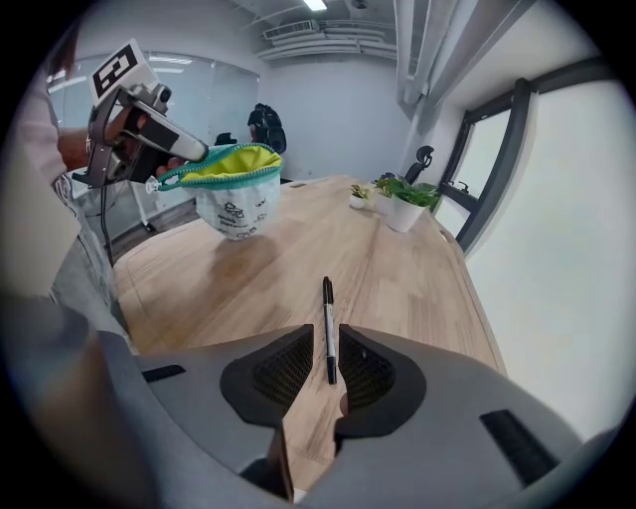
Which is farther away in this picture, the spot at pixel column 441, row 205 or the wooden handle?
no wooden handle in this image
Which of these is closer to the viewer: the spot at pixel column 205, row 259 or the spot at pixel column 316, row 196?
the spot at pixel column 205, row 259
Give me the range from the camera to the spot at pixel column 414, row 157.
179.7 centimeters
The pouch at column 236, row 194 to the spot at pixel column 289, row 155, how far?
345.0 centimeters
What's the distance to the pen from the camera position?
17.5 centimeters
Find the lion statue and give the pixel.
no lion statue in this image
